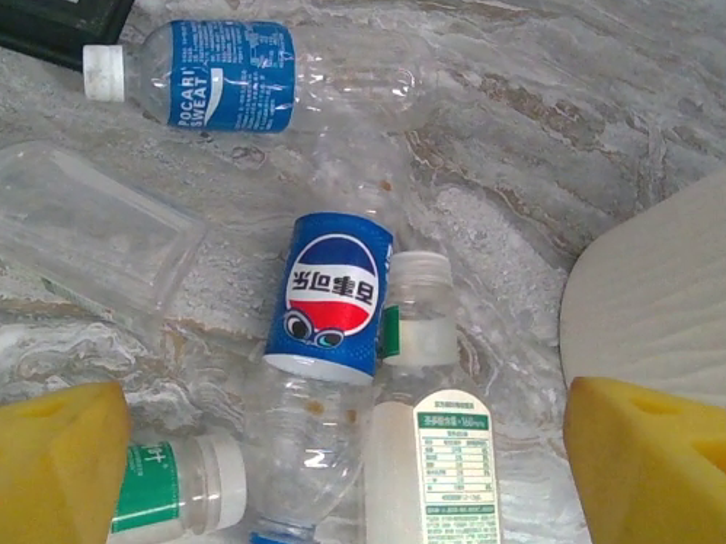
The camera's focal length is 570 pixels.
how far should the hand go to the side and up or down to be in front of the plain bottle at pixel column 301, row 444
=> 0.8 inches left and 6.1 inches down should do it.
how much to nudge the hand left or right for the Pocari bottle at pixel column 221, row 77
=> Probably 2.6 inches left.
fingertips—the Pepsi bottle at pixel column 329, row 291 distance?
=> approx 7.4 inches
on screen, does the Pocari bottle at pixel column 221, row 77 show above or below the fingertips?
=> In the 2D image, the Pocari bottle at pixel column 221, row 77 is above the fingertips.
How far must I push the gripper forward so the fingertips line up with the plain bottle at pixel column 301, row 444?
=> Close to 5.0 inches.
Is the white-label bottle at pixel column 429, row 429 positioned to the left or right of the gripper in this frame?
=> right
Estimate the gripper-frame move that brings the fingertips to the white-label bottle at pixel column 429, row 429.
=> Using the gripper's own axes, the move from the fingertips to the white-label bottle at pixel column 429, row 429 is 1.6 inches right, 5.6 inches down and 5.0 inches forward.
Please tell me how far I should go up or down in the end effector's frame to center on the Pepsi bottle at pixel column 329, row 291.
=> The TCP, moving up or down in the gripper frame to center on the Pepsi bottle at pixel column 329, row 291, needs to go 3.6 inches down.
